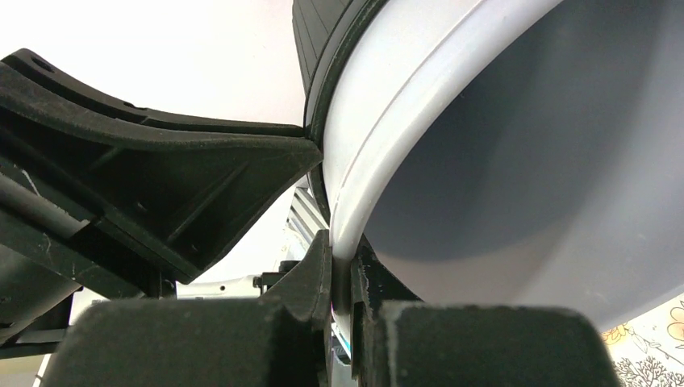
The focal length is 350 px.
Query: I want to know how far the spot at pixel column 284, row 60 is from the spot at pixel column 190, row 159.
a. 108.6 cm
b. 52.6 cm
Result: b.
Query: For the spot at pixel column 643, row 323 and the spot at pixel column 27, row 64, whose distance to the camera is larger?
a. the spot at pixel column 643, row 323
b. the spot at pixel column 27, row 64
Result: a.
Query: What's farther from the viewpoint: the spot at pixel column 284, row 60 or the spot at pixel column 446, row 22?
a. the spot at pixel column 284, row 60
b. the spot at pixel column 446, row 22
Result: a.
Query: Verify: the spot at pixel column 190, row 159 has smaller depth from the camera than the spot at pixel column 44, row 107.
a. Yes
b. No
Result: b.
Query: How far is the spot at pixel column 643, row 323 from the spot at pixel column 24, row 158?
a. 23.8 cm
b. 33.9 cm
Result: b.
